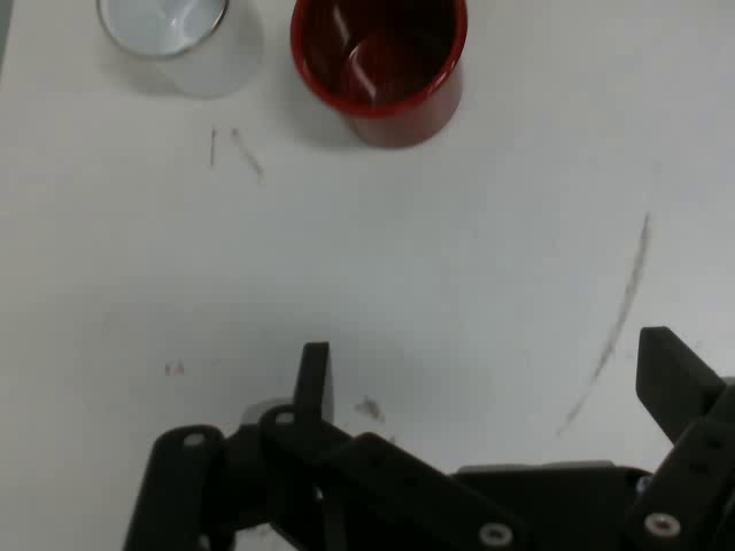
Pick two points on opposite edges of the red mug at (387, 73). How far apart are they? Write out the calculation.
Actual size: about 8.8 cm
Endpoints: (301, 73), (461, 73)
Size in pixels = 461 - 301 = 160 px
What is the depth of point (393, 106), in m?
0.363
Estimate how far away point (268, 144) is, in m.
0.474
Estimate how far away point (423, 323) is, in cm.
44.1
